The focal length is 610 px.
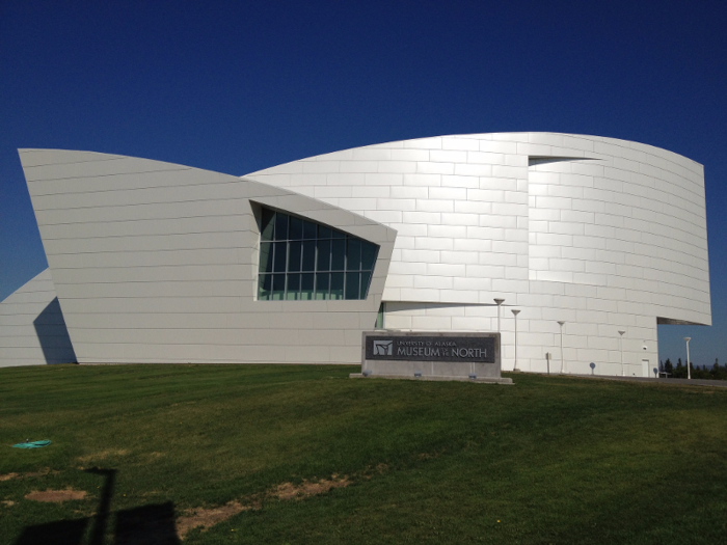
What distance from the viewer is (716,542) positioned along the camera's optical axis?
7.60m

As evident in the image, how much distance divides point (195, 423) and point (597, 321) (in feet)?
104

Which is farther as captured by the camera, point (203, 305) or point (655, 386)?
point (203, 305)

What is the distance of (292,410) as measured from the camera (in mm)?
17766

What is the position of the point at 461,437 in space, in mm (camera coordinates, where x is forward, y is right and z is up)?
(14195, 2301, -3871)

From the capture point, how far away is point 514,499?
32.5ft

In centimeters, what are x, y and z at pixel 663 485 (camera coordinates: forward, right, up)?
(1010, 500, -355)

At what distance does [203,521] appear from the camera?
10.5 meters

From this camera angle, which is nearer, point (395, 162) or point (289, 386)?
point (289, 386)

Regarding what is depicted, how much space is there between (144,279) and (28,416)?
1800 centimetres

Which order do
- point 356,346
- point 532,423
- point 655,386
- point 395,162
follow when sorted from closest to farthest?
point 532,423, point 655,386, point 356,346, point 395,162

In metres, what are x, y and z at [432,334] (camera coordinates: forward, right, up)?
(22.28, 2.54, -2.29)

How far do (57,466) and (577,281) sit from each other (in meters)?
35.1

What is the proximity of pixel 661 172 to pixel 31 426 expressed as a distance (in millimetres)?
43493

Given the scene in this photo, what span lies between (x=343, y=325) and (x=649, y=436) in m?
22.3

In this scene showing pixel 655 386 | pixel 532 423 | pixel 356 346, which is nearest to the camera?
pixel 532 423

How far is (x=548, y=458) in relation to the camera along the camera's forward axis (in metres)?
12.2

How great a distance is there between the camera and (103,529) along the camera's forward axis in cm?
1009

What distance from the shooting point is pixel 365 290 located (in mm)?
34750

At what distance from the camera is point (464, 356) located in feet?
70.8

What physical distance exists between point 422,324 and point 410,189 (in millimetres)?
8907

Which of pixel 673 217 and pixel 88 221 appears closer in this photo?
pixel 88 221

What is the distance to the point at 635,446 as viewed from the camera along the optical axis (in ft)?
41.1
